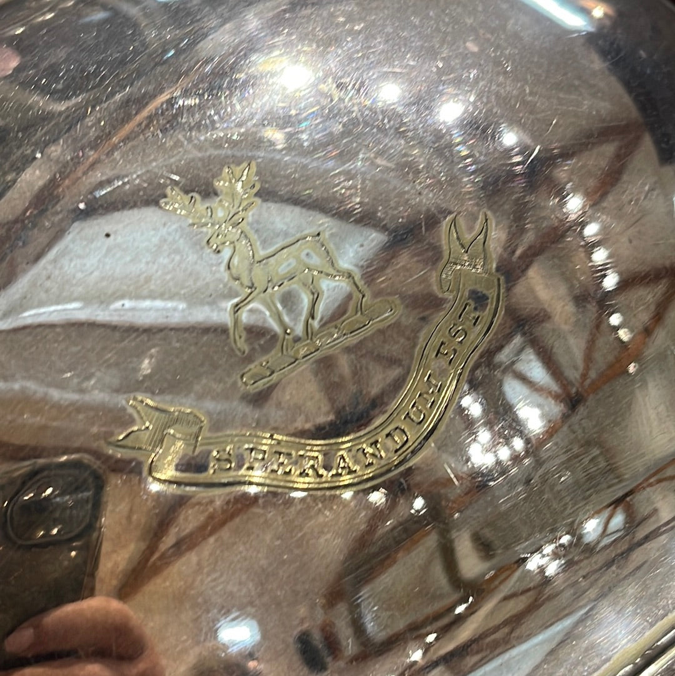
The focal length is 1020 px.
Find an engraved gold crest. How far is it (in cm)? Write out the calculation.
Position in the image: (311, 341)
Edges: (114, 449), (492, 265)
Span in pixels = √((492 − 114)² + (449 − 265)²) = 420 px
Actual span ≈ 4.5 cm
Depth = focal length × actual span / span in pixels = 1020 × 4.5 / 420 = 10.9 cm
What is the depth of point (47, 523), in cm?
10.2
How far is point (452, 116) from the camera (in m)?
0.11
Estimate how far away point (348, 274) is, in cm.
11.0
